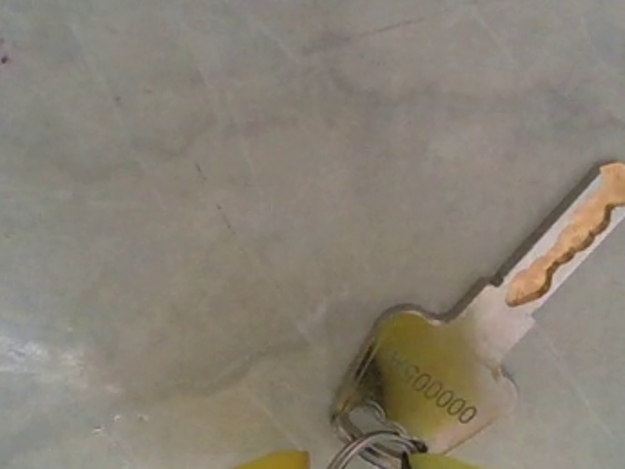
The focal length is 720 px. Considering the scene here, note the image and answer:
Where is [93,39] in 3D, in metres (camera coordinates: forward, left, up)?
(0.077, 0.023, 0.021)

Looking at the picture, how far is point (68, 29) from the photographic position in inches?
3.02

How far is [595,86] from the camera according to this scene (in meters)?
0.086

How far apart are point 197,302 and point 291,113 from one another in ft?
0.088

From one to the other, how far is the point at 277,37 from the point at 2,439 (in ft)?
0.206

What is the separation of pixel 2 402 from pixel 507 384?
2.69 inches

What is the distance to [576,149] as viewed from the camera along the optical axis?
0.089m

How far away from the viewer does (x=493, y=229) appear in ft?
0.302

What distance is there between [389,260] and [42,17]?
0.049 meters

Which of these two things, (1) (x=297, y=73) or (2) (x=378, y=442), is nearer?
(1) (x=297, y=73)

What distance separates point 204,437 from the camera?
0.325ft

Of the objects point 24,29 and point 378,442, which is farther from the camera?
point 378,442

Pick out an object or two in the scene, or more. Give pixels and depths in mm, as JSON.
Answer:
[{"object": "key", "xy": [513, 309], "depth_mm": 97}]

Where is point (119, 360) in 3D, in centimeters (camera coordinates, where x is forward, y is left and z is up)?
(9.3, 2.5, -1.6)

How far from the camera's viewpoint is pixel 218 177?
8.5 cm

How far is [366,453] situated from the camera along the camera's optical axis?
10.2 cm

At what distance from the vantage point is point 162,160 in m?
0.083
